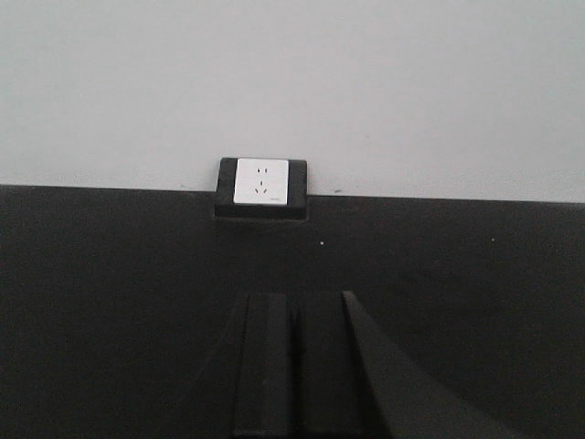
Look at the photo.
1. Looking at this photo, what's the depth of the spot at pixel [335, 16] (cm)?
Its depth is about 65.5 cm.
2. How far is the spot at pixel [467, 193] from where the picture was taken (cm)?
Its depth is about 79.6 cm.
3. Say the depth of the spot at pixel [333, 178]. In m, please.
I'd say 0.788 m.
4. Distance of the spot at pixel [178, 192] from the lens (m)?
The camera is 0.796 m from the spot at pixel [178, 192].
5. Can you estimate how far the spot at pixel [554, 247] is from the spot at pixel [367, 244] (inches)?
Around 10.8 in.
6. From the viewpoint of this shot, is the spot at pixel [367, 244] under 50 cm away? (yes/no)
No.
